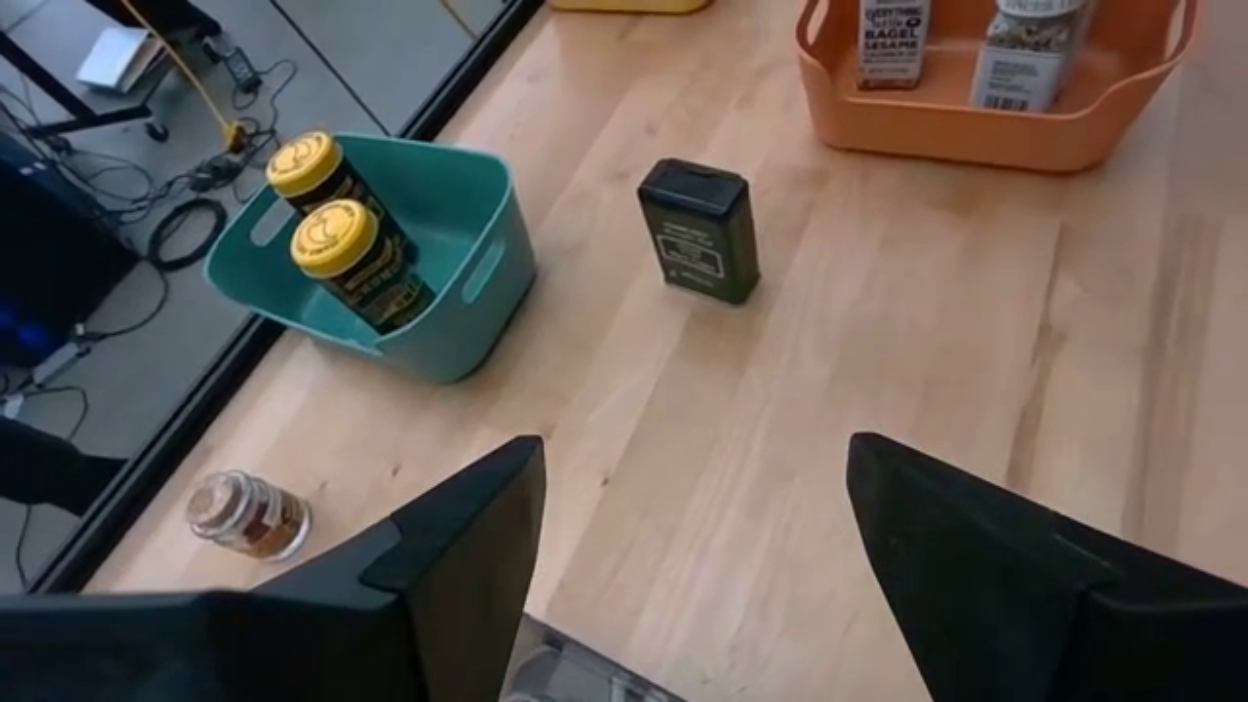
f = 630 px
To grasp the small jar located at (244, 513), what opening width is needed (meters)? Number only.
0.040
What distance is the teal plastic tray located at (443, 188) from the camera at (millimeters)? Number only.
450
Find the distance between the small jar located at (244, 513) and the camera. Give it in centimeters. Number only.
34.9
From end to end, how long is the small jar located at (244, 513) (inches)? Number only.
2.6
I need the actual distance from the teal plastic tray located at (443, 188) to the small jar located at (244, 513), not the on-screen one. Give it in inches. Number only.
9.7
